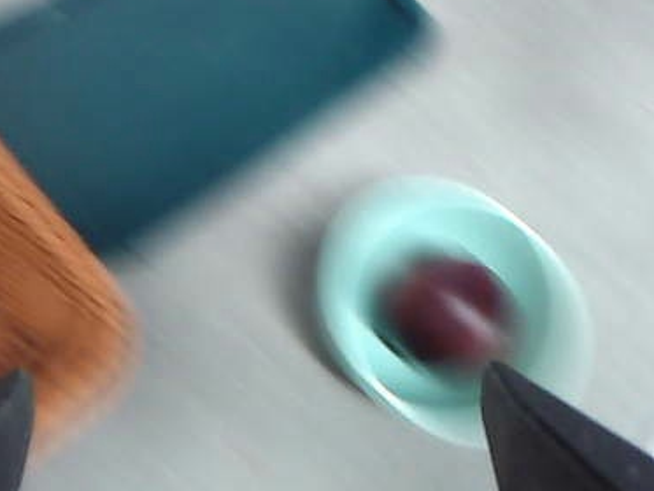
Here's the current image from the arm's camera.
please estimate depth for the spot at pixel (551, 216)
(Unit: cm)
~48.6 cm
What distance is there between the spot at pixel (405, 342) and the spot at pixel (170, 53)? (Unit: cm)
~20.9 cm
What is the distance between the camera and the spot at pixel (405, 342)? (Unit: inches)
~15.7 in
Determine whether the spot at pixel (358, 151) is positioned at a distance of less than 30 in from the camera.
Yep
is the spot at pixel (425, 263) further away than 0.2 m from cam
Yep
